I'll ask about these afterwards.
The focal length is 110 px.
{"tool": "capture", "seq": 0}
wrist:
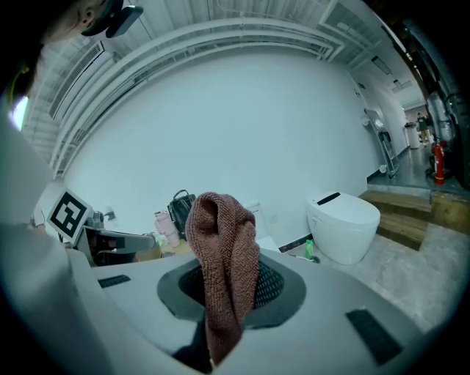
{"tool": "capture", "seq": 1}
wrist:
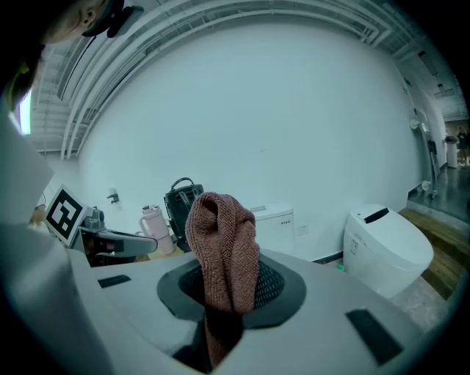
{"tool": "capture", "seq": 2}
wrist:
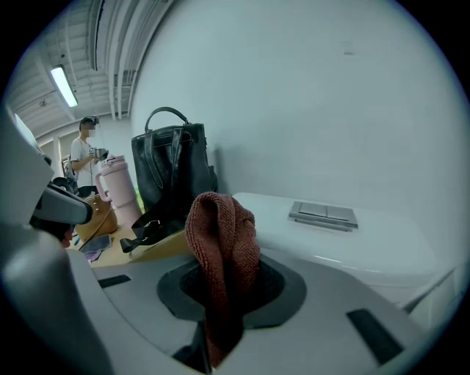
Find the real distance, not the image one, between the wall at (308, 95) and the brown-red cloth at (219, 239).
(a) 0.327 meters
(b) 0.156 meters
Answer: (a) 0.327 meters
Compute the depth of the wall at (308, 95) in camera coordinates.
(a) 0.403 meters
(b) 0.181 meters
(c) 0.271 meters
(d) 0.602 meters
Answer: (b) 0.181 meters
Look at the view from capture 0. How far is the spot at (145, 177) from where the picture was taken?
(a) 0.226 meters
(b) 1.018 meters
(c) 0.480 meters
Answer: (b) 1.018 meters
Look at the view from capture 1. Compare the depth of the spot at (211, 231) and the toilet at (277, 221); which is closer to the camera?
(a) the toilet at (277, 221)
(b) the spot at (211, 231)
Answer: (b) the spot at (211, 231)
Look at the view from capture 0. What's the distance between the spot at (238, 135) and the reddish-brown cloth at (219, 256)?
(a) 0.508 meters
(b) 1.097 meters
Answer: (b) 1.097 meters
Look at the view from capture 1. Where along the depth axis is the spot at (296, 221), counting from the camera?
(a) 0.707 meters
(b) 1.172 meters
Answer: (a) 0.707 meters
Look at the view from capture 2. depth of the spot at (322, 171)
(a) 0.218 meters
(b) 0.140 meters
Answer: (a) 0.218 meters
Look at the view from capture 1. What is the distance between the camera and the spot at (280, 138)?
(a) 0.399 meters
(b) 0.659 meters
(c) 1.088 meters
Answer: (b) 0.659 meters
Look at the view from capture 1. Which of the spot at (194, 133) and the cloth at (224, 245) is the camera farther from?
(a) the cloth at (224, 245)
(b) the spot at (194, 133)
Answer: (b) the spot at (194, 133)
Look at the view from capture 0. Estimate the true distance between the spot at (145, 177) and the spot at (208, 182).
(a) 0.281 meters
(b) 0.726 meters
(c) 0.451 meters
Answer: (b) 0.726 meters
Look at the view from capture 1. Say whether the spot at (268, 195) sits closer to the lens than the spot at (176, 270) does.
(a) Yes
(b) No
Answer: (b) No
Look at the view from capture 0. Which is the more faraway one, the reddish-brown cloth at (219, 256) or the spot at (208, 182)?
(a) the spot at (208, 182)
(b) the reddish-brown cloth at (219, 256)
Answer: (a) the spot at (208, 182)
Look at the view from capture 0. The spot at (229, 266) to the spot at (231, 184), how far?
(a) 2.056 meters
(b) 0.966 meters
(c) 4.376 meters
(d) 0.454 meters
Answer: (b) 0.966 meters
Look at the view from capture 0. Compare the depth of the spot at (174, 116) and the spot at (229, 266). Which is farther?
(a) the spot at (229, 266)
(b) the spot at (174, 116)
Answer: (b) the spot at (174, 116)
